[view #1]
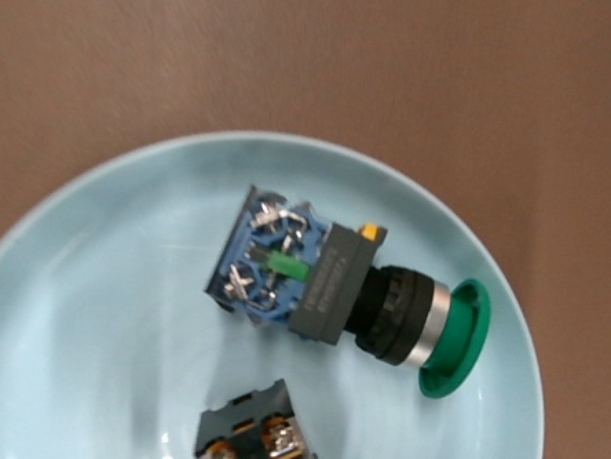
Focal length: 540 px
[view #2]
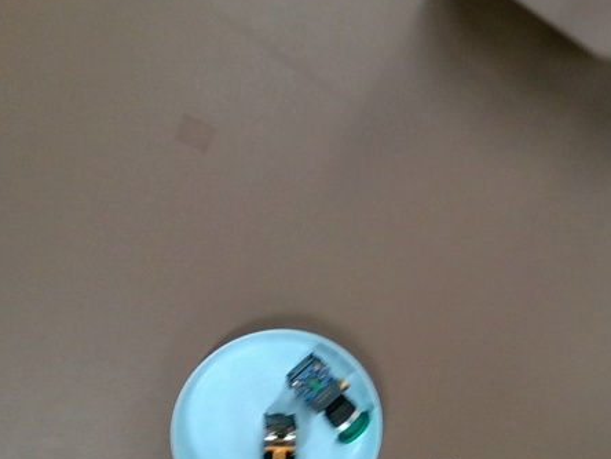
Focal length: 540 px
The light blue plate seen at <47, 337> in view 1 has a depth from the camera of 0.16 m.
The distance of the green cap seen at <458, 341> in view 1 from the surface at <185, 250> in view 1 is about 0.09 m.
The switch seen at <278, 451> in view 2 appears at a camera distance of 0.44 m.
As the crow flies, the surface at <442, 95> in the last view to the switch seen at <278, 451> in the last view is 0.34 m.
